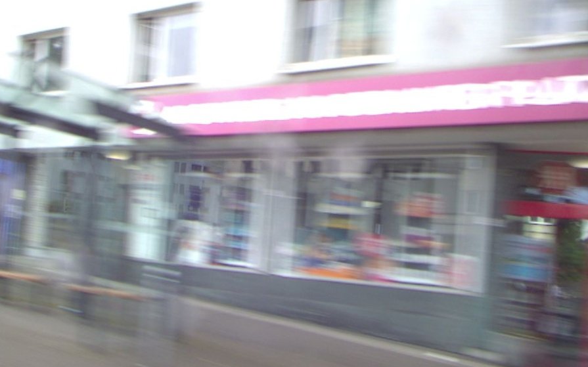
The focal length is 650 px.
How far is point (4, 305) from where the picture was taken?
782cm

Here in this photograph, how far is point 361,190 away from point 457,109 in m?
2.29

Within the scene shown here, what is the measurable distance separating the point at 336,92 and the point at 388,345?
355cm

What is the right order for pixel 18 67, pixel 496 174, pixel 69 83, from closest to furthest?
1. pixel 496 174
2. pixel 69 83
3. pixel 18 67

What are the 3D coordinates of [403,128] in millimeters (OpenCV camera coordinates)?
(1481, -718, 9245)

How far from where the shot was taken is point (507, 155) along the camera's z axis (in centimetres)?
944

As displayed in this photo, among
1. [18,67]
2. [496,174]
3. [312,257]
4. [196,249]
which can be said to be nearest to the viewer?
[496,174]

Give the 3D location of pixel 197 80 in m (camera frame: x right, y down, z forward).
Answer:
(-1.68, -1.71, 11.21)

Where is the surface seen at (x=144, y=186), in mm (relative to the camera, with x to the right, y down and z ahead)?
(-2940, 46, 12502)

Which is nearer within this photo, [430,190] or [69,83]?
[430,190]

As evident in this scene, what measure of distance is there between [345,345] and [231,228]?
4028 millimetres

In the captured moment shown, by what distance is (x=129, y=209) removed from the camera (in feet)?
41.2

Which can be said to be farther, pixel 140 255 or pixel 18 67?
pixel 18 67

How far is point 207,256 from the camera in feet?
38.3

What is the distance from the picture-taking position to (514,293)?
979cm

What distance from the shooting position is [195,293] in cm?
1158

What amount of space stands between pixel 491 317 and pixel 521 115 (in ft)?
8.73

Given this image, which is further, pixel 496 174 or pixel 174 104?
pixel 174 104

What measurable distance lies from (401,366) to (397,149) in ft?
11.7

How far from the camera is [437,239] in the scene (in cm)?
1002

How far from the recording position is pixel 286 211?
10931mm

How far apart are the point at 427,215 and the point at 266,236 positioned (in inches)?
104

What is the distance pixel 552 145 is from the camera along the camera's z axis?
943 centimetres
